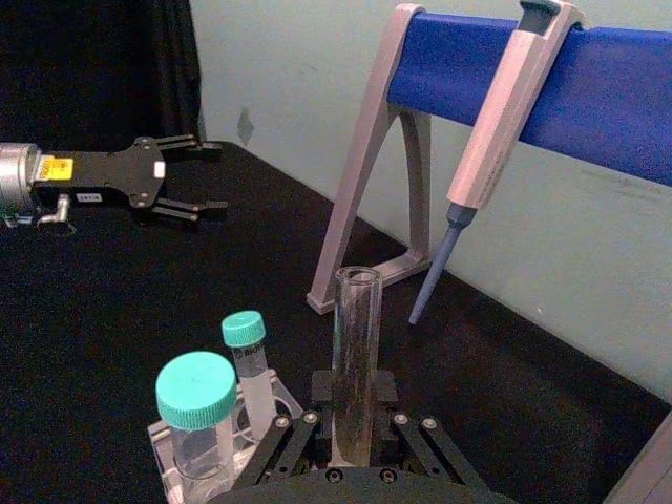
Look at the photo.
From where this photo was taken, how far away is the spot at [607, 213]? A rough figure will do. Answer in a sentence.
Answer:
The estimated depth of the spot at [607, 213] from the camera is 0.34 meters.
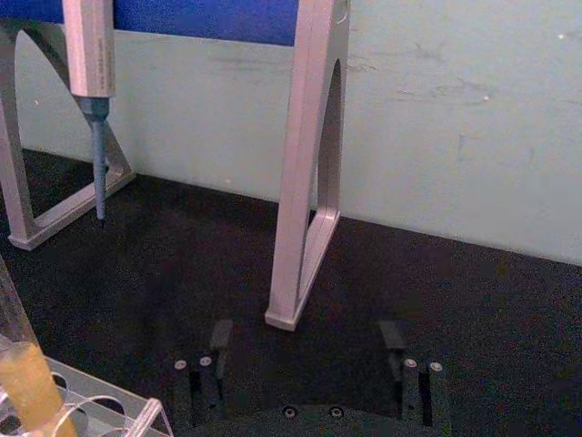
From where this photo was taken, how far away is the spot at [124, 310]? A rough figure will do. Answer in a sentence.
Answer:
The estimated depth of the spot at [124, 310] from the camera is 0.30 meters.
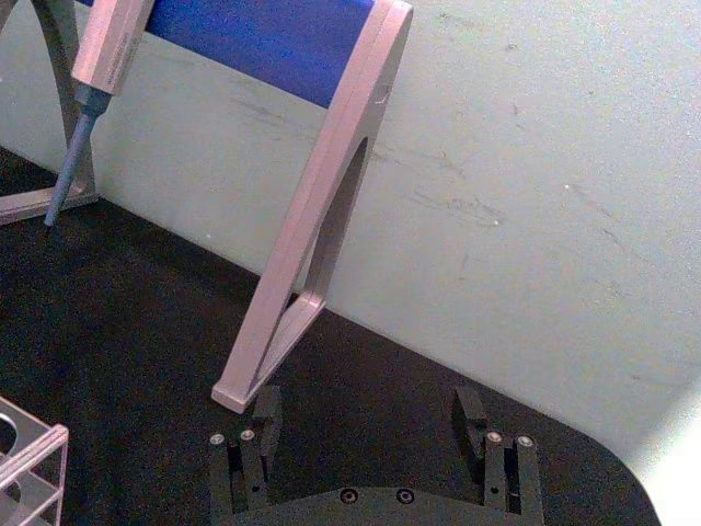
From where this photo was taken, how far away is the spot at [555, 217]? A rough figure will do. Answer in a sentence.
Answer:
The estimated depth of the spot at [555, 217] from the camera is 0.37 meters.
